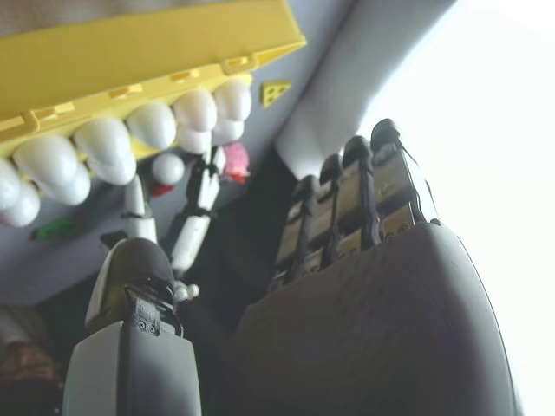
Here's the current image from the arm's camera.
Q1. Measure the straight-line distance from the point at x=382, y=65 to the point at x=39, y=81. Give it in centimetres. Answer in JSON.
A1. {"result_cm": 35.1}

Q2. Measure the straight-line distance from the point at x=23, y=146 to the point at x=150, y=63. Give it in centimetres. Answer in JSON.
A2. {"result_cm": 12.6}

Q3. Measure the straight-line distance from the point at x=380, y=13 to the point at x=54, y=74. Give it in centimetres. Answer in JSON.
A3. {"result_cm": 34.1}

Q4. Identify the one closer to the camera: the point at x=211, y=25 or the point at x=382, y=65. Answer in JSON.
A4. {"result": "point at x=211, y=25"}

Q5. What's the z-distance of the point at x=150, y=63 from the camera? Give it in centimetres. Answer in JSON.
A5. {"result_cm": 16.3}

Q6. What's the distance to the point at x=23, y=146 from the camera position? Give it in centimetres. Answer in JSON.
A6. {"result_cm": 20.2}

Q7. Is the point at x=380, y=13 or the point at x=39, y=81 the nearer one? Answer in JSON.
A7. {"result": "point at x=39, y=81"}

